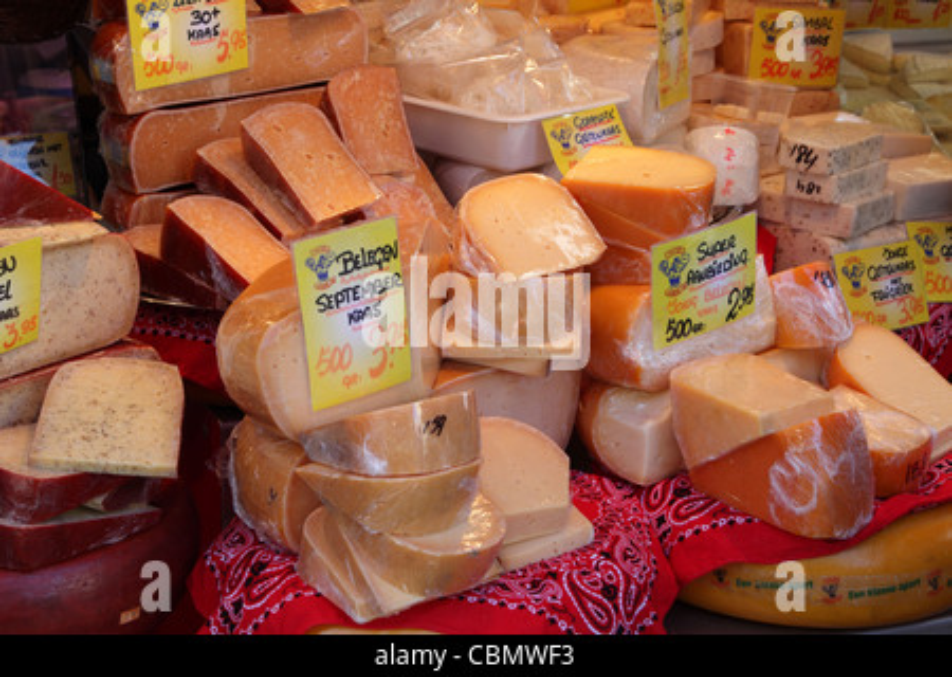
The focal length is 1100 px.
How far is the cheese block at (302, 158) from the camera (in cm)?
226.2
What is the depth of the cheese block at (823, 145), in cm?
266.4
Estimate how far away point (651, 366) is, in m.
2.06
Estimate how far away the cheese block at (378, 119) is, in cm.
243.0
